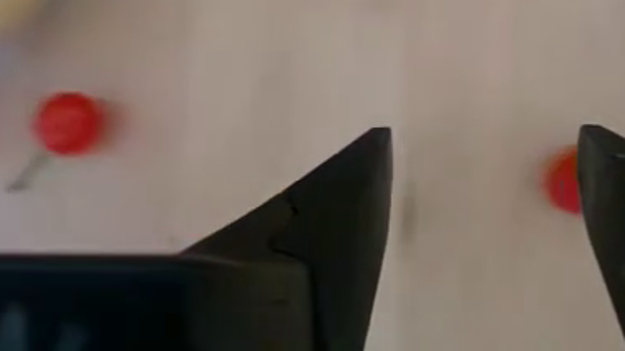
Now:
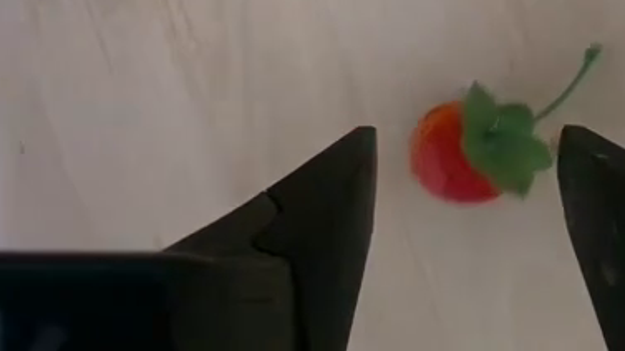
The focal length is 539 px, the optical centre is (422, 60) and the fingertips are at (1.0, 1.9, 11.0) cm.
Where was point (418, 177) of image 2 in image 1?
[547, 192]
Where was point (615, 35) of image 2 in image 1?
out of view
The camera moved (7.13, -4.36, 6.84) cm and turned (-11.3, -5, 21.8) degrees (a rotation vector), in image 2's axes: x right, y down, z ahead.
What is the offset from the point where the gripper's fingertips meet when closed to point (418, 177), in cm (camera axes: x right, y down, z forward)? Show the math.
In image 1: (547, 192)
Lens distortion: small
Corrected for the turn = (547, 192) rotated by (11.3, 5, -21.8) degrees = (615, 23)
Shift in x = 615 - 418 = 197 px
Pixels from centre = 615 - 422 = 193 px
Depth = (focal length * move right - pixels from centre * move ahead) / shift = (539 * 7.13 - 193 * 6.84) / 197 = (3843.07 - 1320.12) / 197 = 2522.95 / 197 = 12.8 cm
Right of the camera = (x - centre x) * depth / focal length = (418 - 422) * 12.8 / 539 = -0.1 cm
Down from the camera = (y - centre y) * depth / focal length = (177 - 60) * 12.8 / 539 = 2.8 cm
From the fingertips = (right, down, depth) - fingertips = (-0.1, 2.8, 12.8) - (1.0, 1.9, 11.0) = (-1.1, 0.9, 1.8) cm
Between the fingers? maybe
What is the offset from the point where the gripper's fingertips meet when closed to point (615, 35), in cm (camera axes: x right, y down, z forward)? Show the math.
In image 1: out of view, so can't triangulate
Estimated depth ≈ 12.8 cm
Right of the camera = (x - centre x) * depth / focal length = (615 - 422) * 12.8 / 539 = 4.6 cm
Down from the camera = (y - centre y) * depth / focal length = (35 - 60) * 12.8 / 539 = -0.6 cm
From the fingertips = (right, down, depth) - fingertips = (4.6, -0.6, 12.8) - (1.0, 1.9, 11.0) = (3.6, -2.5, 1.8) cm
Between the fingers? no
